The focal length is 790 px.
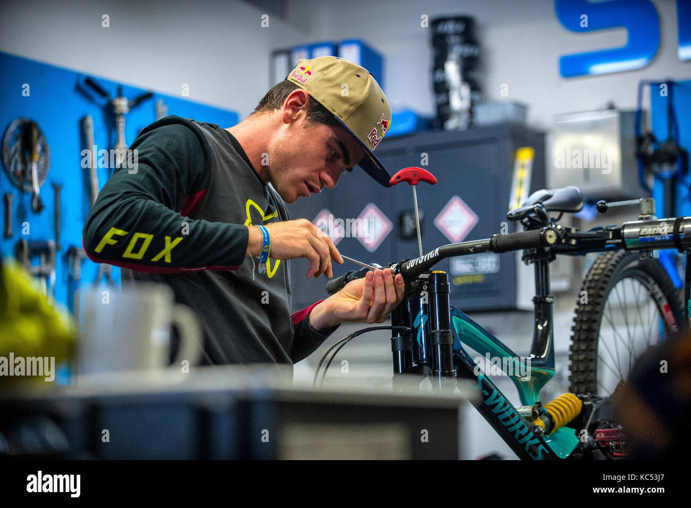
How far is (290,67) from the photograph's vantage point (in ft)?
14.2

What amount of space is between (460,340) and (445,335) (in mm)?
116

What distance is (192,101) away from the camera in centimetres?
377

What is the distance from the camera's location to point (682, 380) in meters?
0.63

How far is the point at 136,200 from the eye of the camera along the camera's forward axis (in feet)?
3.37

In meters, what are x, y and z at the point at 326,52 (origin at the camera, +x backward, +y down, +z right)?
(-4.21, -1.07, -0.10)

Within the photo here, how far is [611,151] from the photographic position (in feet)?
11.6

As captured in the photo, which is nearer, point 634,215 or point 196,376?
point 196,376

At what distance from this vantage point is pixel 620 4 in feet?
12.6

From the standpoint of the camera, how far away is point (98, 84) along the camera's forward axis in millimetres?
3314

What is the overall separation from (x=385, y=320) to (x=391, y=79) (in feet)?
11.0

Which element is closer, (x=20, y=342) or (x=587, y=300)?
(x=20, y=342)

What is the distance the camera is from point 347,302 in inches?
56.0

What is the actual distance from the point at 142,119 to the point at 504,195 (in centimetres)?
169

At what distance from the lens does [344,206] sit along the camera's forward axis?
13.6 ft

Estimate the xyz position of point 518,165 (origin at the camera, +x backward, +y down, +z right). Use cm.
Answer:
(-379, -42, 83)

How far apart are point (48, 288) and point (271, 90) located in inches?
75.3

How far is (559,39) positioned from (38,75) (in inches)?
99.4

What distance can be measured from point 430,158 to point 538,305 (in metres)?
2.17

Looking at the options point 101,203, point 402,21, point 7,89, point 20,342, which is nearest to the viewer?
point 20,342

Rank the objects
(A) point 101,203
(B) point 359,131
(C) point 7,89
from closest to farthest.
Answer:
(A) point 101,203, (B) point 359,131, (C) point 7,89

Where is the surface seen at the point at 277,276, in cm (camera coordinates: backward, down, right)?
(-140, 4, -12)

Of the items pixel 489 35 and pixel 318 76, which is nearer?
pixel 318 76
